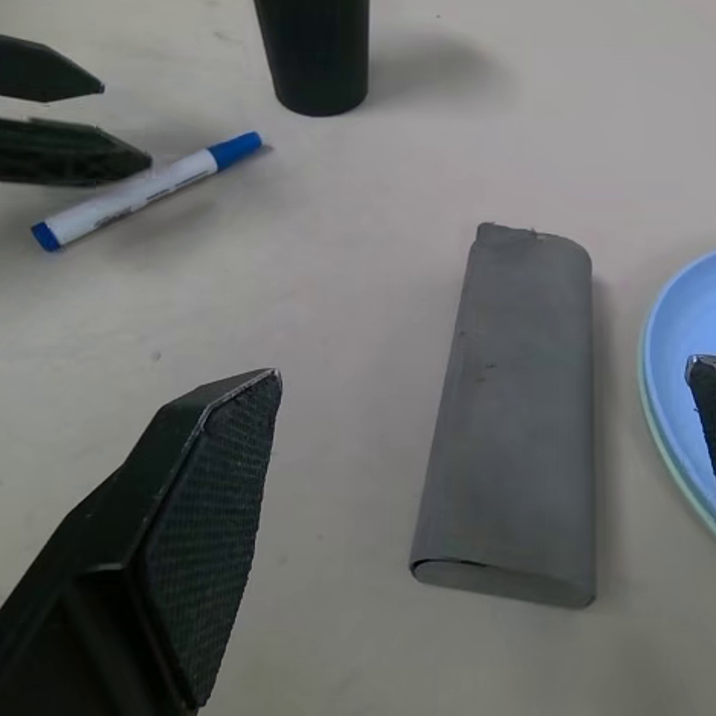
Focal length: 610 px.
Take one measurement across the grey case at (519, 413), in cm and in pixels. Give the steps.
Physical size ≈ 5.8 cm
Opposite edges: (441, 400), (593, 426)
Apparent size = √((593 − 441)² + (426 − 400)²) = 154 px
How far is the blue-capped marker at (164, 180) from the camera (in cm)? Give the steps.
Physical size ≈ 13.2 cm
Opposite edges: (39, 241), (259, 135)
Apparent size = √((259 − 39)² + (241 − 135)²) = 244 px
Depth = focal length × physical size ÷ apparent size = 610 × 13.2 ÷ 244 = 33.0 cm
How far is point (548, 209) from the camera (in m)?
0.325
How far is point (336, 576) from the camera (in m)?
0.207
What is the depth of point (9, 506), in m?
0.220
